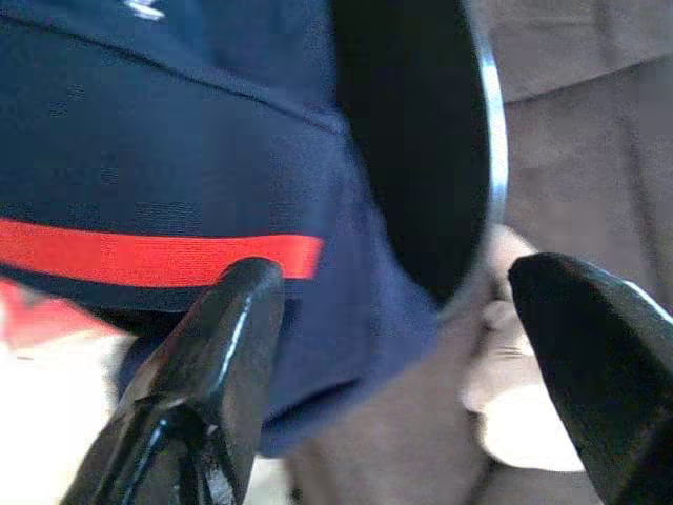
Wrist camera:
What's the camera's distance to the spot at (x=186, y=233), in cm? 11.2 cm.
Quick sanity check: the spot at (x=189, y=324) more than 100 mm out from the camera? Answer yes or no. No.
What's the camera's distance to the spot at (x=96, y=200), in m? 0.113 m.
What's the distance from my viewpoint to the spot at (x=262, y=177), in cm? 12.9 cm.
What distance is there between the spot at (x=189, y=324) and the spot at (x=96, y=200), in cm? 6.6 cm.
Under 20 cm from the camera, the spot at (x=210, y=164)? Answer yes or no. Yes.
